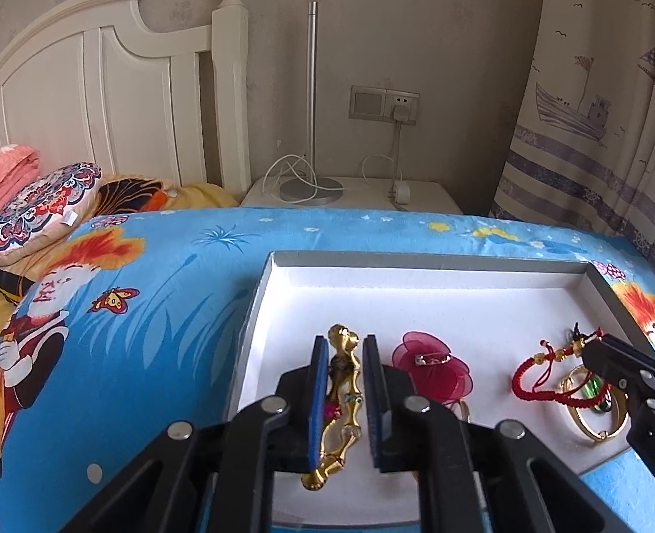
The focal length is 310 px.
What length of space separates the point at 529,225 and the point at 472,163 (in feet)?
1.780

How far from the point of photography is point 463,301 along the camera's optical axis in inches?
8.69

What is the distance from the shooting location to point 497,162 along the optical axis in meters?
0.775

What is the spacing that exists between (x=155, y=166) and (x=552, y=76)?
1005 mm

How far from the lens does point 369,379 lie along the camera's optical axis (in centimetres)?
9.8

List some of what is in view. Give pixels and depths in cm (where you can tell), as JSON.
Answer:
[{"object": "shallow white tray", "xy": [427, 281], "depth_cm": 22.7}, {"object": "curtain", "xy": [622, 91]}, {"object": "red flower clip", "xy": [430, 366], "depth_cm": 15.3}, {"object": "green stone", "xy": [603, 407]}, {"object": "red cord bracelet", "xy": [536, 381]}, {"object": "white headboard", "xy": [97, 106]}]

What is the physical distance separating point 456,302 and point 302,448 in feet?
0.609

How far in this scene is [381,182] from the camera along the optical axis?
788mm

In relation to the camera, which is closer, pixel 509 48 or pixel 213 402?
pixel 213 402

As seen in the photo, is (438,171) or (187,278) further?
(438,171)

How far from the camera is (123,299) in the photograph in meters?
0.212

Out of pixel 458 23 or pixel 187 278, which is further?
pixel 458 23

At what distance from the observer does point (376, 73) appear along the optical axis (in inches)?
26.00

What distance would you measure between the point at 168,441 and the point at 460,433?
75 mm

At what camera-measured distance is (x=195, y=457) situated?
6.2 centimetres

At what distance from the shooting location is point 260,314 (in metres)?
0.184

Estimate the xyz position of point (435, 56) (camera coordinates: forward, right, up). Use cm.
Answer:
(61.9, 26.6, 54.0)

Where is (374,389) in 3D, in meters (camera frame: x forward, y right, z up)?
(0.090, 0.014, -0.038)
